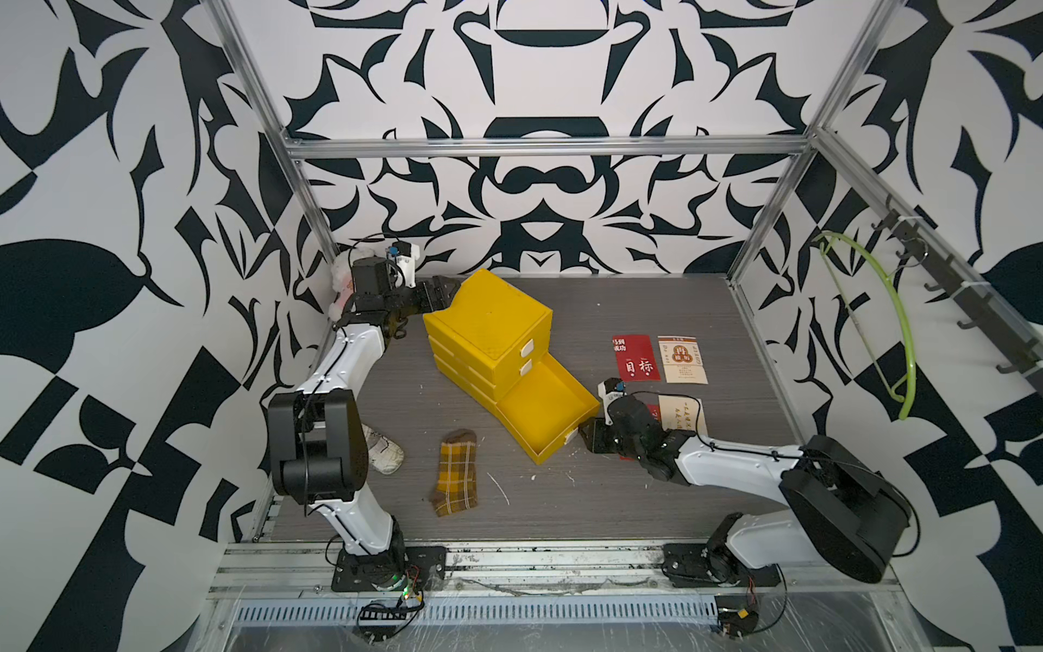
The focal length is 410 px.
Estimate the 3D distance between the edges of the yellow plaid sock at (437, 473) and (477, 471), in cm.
8.4
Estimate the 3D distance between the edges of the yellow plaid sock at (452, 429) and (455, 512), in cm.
16.9
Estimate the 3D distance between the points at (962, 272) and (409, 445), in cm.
100.5
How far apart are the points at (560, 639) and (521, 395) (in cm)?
45.8
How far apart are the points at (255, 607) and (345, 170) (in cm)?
91.2
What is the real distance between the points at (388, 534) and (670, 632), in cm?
50.4
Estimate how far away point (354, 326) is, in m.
0.65
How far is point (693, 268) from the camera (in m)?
1.25
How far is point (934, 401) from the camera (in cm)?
67.4
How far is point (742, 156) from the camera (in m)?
0.98
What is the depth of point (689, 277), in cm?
126.1
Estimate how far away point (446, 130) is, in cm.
92.9
